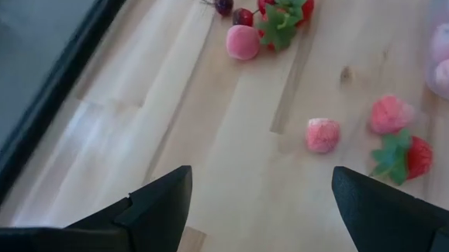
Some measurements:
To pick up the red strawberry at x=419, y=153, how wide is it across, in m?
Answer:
About 0.017 metres across.
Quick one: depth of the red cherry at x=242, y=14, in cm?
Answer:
Roughly 24.3 centimetres.
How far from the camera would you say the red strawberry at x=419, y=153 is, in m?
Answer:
Looks like 0.164 metres.
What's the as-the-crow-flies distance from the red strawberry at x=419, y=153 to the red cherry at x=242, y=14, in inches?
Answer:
I'd say 7.5 inches.
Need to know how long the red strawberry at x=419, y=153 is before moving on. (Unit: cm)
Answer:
around 2.5 centimetres
